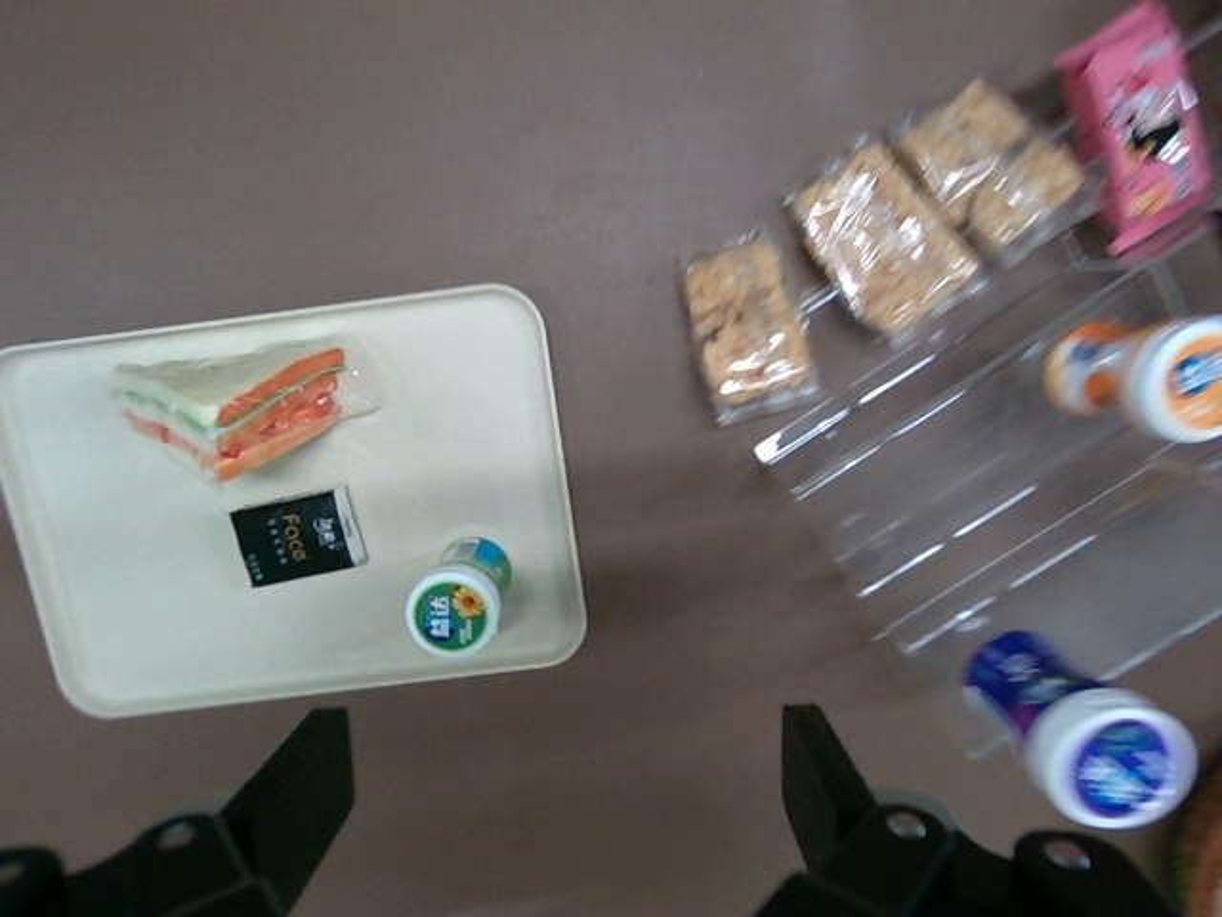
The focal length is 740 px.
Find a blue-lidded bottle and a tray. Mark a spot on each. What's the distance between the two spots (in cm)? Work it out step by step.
Blue-lidded bottle: pixel (1096, 747), depth ≈ 29.1 cm
Tray: pixel (115, 572), depth ≈ 51.2 cm
Difference in the image plane ≈ 54.6 cm
Depth difference = 51.2 − 29.1 = 22.1 cm
Distance = √(difference in the image plane² + depth difference²) = √(54.6² + 22.1²) = 58.9 cm
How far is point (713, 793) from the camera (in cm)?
54.5
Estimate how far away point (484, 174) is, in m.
0.47
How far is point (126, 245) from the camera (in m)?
0.48
